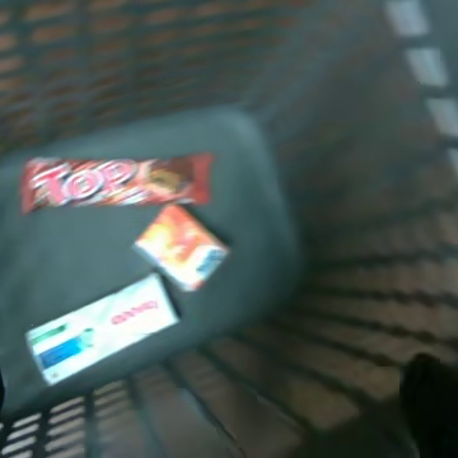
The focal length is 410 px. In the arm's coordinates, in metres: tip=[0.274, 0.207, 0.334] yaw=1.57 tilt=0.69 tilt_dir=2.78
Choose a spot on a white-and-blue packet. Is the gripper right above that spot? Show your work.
White-and-blue packet: pixel (101, 332)
Spot straight below the gripper: (106, 321)
Gap right in the image ≈ -0.005 m
Gap up in the image ≈ -0.010 m
Image right, in the arm's axes = (cos(yaw), sin(yaw)) = (cos(1.57), sin(1.57)) = (0.001, 1.000)
Image up, in the arm's axes = (-sin(yaw), cos(yaw)) = (-1.000, 0.001)
Move = gap right × image right + gap up × image up = -0.005 × (0.001, 1.000) + (-0.010) × (-1.000, 0.001) = (0.010, -0.005) m
New position = tip + move = (0.274, 0.207) + (0.010, -0.005) = (0.284, 0.202) m
Distance to move = √(0.010² + (-0.005)²) = 0.011 m
Lined up (within 0.02 m)? 0.011 < 0.02, so yes
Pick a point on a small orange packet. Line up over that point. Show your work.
Small orange packet: pixel (180, 248)
Spot straight below the gripper: (106, 321)
Gap right in the image ≈ 0.064 m
Gap up in the image ≈ 0.068 m
Image right, in the arm's axes = (cos(yaw), sin(yaw)) = (cos(1.57), sin(1.57)) = (0.001, 1.000)
Image up, in the arm's axes = (-sin(yaw), cos(yaw)) = (-1.000, 0.001)
Move = gap right × image right + gap up × image up = 0.064 × (0.001, 1.000) + 0.068 × (-1.000, 0.001) = (-0.068, 0.064) m
New position = tip + move = (0.274, 0.207) + (-0.068, 0.064) = (0.206, 0.271) m
Distance to move = √((-0.068)² + 0.064²) = 0.093 m
Lined up already (within 0.02 m)? 0.093 ≥ 0.02, so no
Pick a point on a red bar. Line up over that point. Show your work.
Red bar: pixel (117, 182)
Spot straight below the gripper: (106, 321)
Gap right in the image ≈ 0.003 m
Gap up in the image ≈ 0.131 m
Image right, in the arm's axes = (cos(yaw), sin(yaw)) = (cos(1.57), sin(1.57)) = (0.001, 1.000)
Image up, in the arm's axes = (-sin(yaw), cos(yaw)) = (-1.000, 0.001)
Move = gap right × image right + gap up × image up = 0.003 × (0.001, 1.000) + 0.131 × (-1.000, 0.001) = (-0.131, 0.003) m
New position = tip + move = (0.274, 0.207) + (-0.131, 0.003) = (0.143, 0.210) m
Distance to move = √((-0.131)² + 0.003²) = 0.131 m
Lined up already (within 0.02 m)? 0.131 ≥ 0.02, so no
